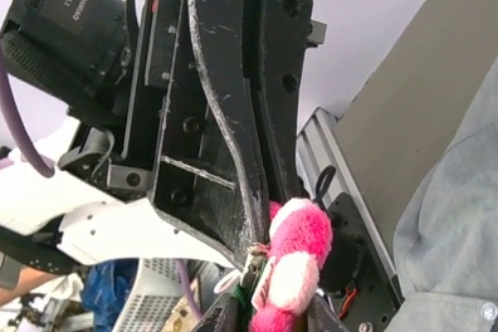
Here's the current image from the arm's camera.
Name the horizontal side of the pale button at (488, 309), as seen in the picture, where the gripper is.
a: right b: left
=> b
Assess: does a 5 cm forward motion of the gripper leave the fingertips short of the pale button at (488, 309)?
a: No b: Yes
=> b
